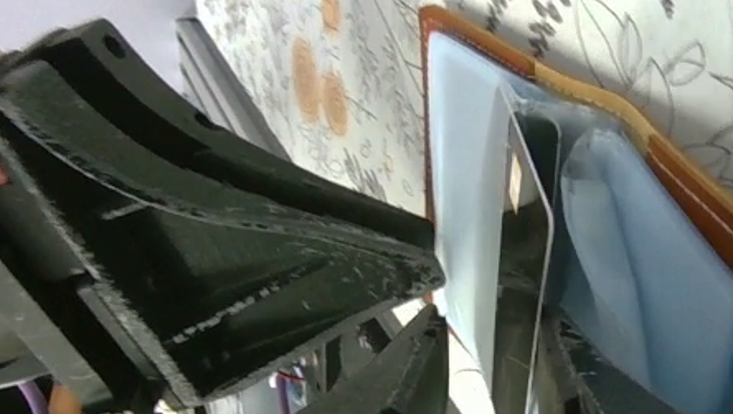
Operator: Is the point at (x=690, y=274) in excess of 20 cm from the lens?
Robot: Nope
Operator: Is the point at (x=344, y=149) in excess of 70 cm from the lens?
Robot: Nope
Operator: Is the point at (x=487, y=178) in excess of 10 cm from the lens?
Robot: Yep
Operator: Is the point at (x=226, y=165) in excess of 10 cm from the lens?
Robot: Yep
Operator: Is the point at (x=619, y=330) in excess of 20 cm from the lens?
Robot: Nope
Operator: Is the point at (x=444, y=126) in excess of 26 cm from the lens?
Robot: Nope
